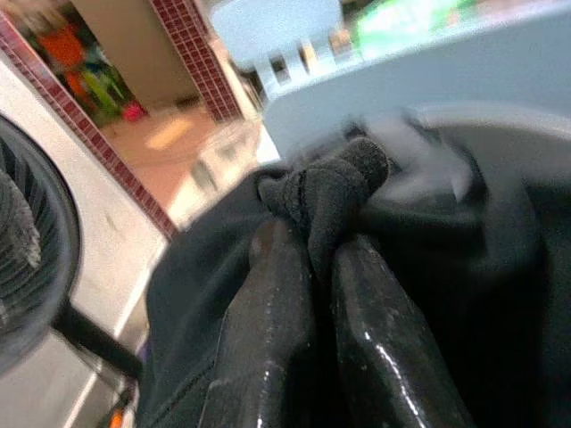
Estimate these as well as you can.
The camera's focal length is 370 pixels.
The black garment at (330, 191) lies at roughly 3.2 inches from the camera.
The distance from the camera to the spot at (343, 287) is 2.6 inches.
The spot at (460, 44) has a depth from the camera of 12.0 inches.
The spot at (82, 145) and the black garment at (330, 191) sit about 40.3 inches from each other.
